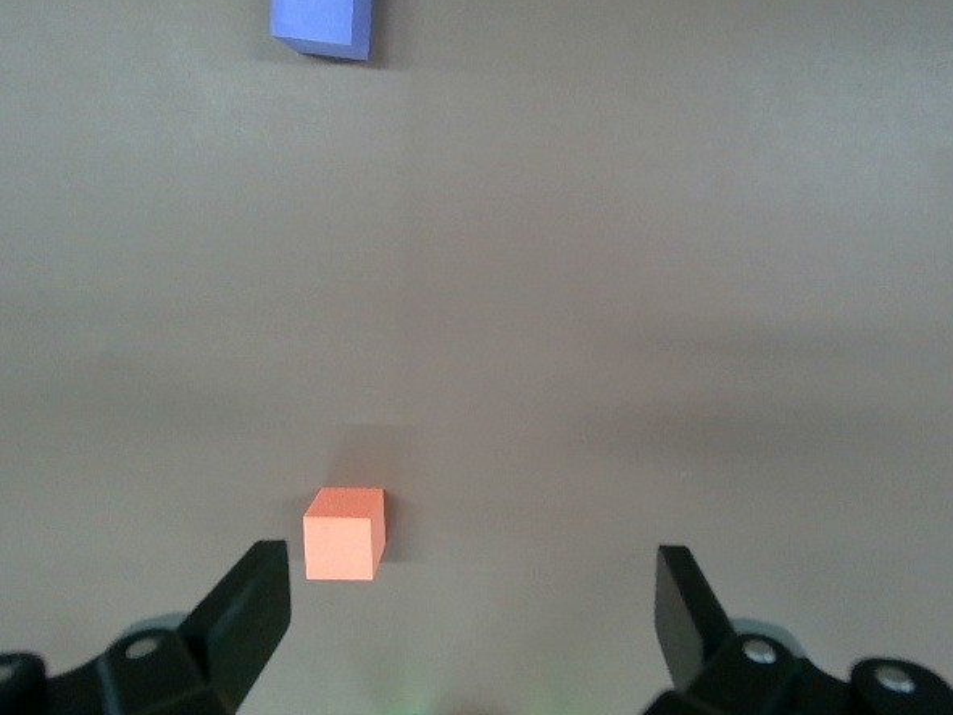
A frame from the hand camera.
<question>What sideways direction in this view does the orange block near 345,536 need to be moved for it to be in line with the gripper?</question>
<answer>right</answer>
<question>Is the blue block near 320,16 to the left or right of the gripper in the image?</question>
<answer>left</answer>
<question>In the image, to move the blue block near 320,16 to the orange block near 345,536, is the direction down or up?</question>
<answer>down</answer>
